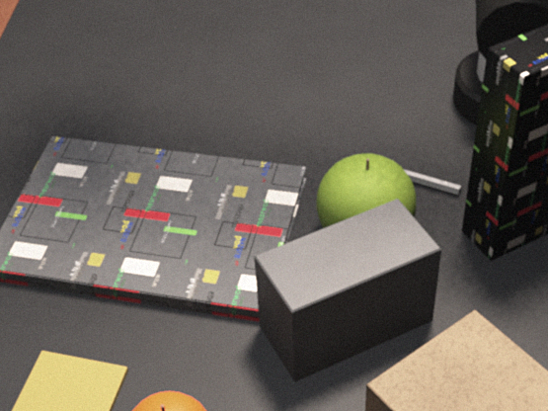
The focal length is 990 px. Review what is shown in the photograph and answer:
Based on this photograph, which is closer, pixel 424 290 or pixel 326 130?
pixel 424 290

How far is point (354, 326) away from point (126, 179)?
0.266m

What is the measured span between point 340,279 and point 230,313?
12.1 centimetres

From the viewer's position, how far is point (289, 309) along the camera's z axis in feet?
2.212

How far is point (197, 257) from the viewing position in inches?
31.62

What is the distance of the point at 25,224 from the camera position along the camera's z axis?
837 mm

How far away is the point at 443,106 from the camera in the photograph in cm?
94.6

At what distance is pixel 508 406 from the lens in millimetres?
605

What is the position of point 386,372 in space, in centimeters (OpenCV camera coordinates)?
(7.1, 10.6, 62.6)

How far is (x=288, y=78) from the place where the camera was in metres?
0.986

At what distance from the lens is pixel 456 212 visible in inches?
33.36

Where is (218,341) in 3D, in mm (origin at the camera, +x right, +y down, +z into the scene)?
(-43, 105, 761)

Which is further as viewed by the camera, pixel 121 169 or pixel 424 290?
pixel 121 169

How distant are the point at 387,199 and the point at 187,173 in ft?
0.643

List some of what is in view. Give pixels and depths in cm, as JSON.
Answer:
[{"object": "block", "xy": [347, 287], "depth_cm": 68.5}, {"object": "box", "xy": [542, 128], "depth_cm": 72.3}, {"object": "book", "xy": [146, 225], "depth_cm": 83.1}]

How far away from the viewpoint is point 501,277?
79.6 centimetres

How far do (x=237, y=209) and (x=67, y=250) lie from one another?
14.6 cm
